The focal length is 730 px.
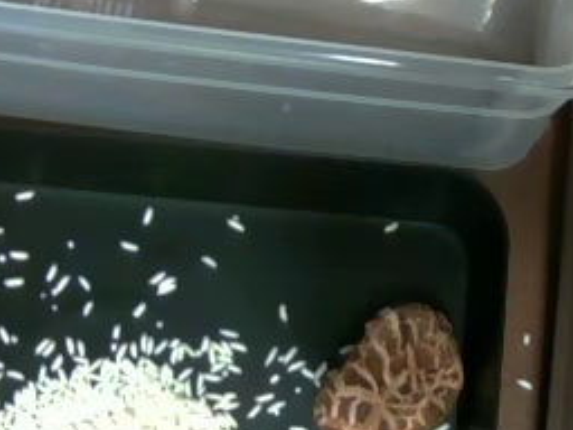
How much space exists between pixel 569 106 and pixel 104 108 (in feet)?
0.576

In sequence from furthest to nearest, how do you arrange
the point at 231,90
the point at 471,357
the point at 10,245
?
the point at 10,245 → the point at 471,357 → the point at 231,90

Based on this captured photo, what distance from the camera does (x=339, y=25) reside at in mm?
310

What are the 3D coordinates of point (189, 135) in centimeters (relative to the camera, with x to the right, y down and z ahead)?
(-3.3, -2.8, 28.0)

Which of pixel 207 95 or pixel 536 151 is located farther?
pixel 536 151

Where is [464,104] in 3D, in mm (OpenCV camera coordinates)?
(53, -33, 214)

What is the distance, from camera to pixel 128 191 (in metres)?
0.300

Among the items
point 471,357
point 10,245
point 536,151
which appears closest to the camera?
point 471,357

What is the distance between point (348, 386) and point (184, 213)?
9.5 centimetres

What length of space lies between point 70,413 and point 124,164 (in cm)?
9.1

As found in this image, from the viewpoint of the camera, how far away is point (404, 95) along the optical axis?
21.6 centimetres

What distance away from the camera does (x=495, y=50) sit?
29.8cm

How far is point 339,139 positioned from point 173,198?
2.83 inches

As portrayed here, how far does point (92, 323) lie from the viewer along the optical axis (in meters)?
0.289

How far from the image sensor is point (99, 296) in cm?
29.1

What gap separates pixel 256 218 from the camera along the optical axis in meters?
0.291

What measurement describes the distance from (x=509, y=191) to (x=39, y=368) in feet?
0.612

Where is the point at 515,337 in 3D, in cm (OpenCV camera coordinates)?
(8.6, 4.6, 26.4)

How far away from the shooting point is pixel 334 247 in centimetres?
28.3

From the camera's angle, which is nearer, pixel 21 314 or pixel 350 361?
pixel 350 361

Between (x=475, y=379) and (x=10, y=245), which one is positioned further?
(x=10, y=245)

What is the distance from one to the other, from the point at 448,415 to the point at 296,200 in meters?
0.099

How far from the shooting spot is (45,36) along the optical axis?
21.8 centimetres
